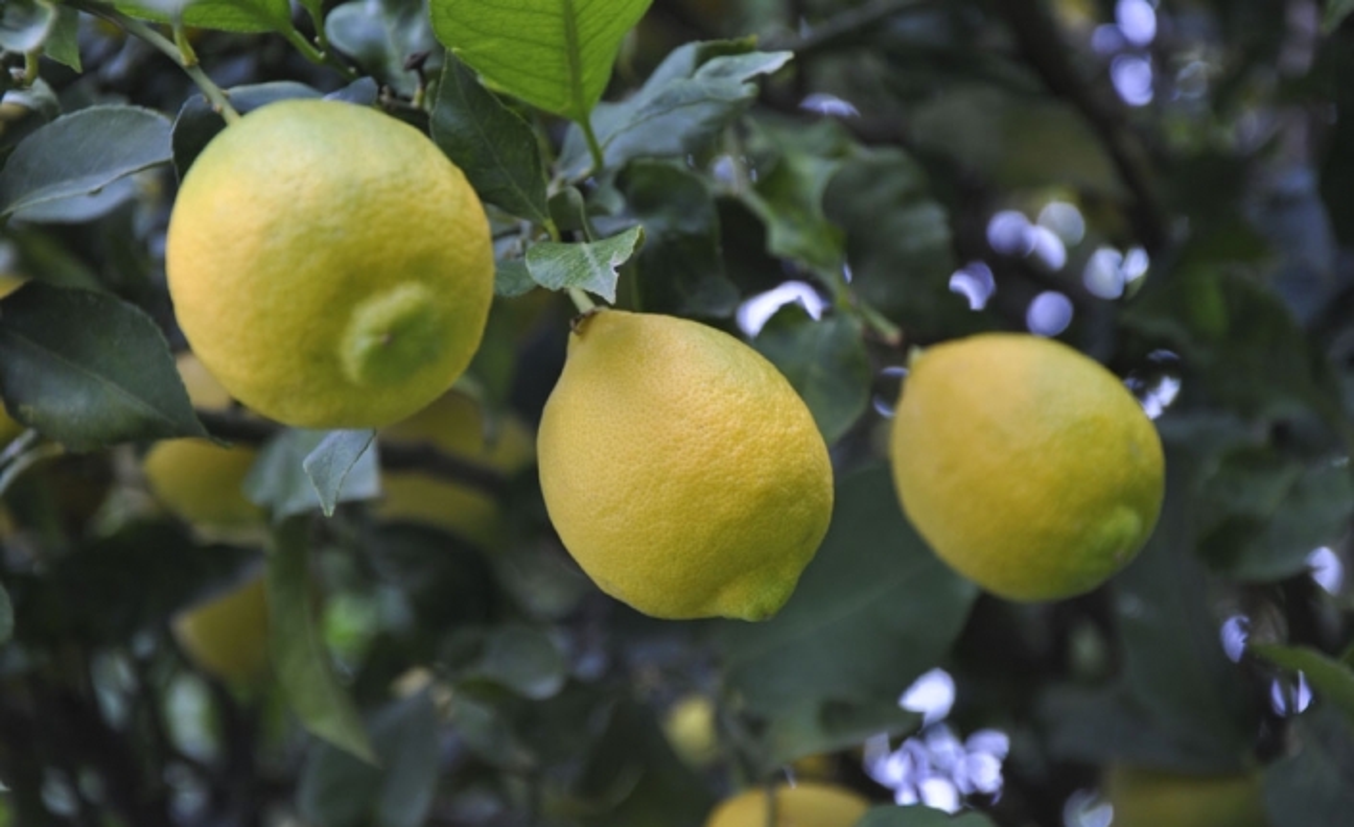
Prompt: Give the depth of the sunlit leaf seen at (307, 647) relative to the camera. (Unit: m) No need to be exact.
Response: Approximately 0.59 m.

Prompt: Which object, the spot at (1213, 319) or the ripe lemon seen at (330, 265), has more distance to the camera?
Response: The spot at (1213, 319).

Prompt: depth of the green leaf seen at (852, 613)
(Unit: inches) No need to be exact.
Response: Approximately 24 in.

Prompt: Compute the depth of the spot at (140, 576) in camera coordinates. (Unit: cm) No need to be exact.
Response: Approximately 66 cm.

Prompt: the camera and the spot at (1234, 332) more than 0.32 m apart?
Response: Yes.

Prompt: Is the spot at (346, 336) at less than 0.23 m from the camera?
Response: No.

